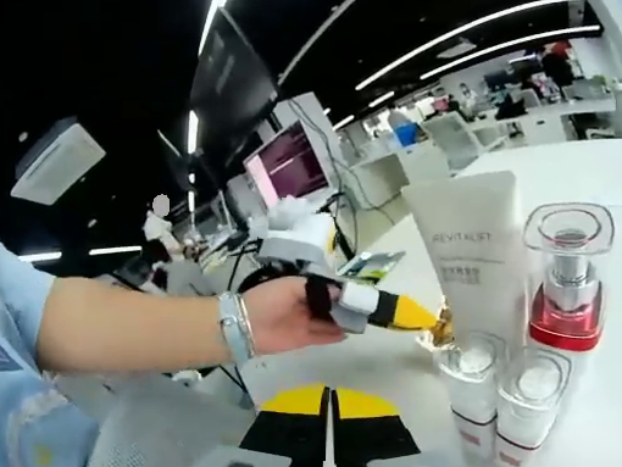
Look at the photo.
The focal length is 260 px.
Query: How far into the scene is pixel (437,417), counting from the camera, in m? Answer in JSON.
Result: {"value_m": 0.16}
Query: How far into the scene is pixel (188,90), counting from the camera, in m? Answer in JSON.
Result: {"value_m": 2.41}
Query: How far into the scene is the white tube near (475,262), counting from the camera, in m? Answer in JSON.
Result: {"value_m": 0.10}
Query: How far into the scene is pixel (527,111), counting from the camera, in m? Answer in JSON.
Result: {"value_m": 1.58}
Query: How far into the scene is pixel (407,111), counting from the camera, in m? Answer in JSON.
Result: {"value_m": 4.55}
